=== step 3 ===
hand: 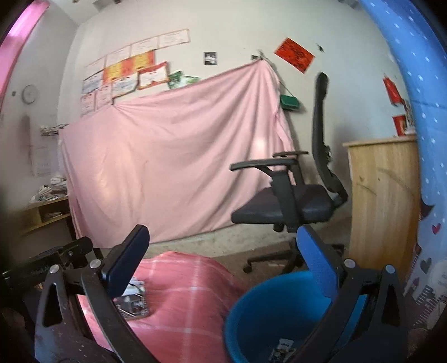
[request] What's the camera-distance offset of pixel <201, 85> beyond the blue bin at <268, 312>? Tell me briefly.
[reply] 33.8 inches behind.
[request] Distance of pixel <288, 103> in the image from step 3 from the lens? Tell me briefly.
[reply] It's about 42.8 inches away.
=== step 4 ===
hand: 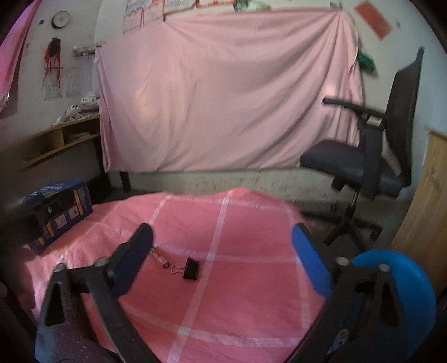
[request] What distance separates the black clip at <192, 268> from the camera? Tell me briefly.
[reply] Roughly 6.5 inches.
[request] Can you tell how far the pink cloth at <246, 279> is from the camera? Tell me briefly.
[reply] Roughly 5.9 inches from the viewpoint.
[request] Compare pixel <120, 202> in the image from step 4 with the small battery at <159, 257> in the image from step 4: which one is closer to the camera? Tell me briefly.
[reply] It's the small battery at <159, 257> in the image from step 4.
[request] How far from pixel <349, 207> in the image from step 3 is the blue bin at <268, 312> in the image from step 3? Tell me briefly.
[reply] Roughly 57.1 inches in a straight line.
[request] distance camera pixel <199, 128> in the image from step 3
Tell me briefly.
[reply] I'd say 44.9 inches.
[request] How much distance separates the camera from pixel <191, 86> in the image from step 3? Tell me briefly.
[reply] About 44.6 inches from the camera.
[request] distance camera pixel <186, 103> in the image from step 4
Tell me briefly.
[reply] Estimated at 39.8 inches.
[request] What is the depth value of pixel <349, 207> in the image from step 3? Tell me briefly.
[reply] It's roughly 48.7 inches from the lens.
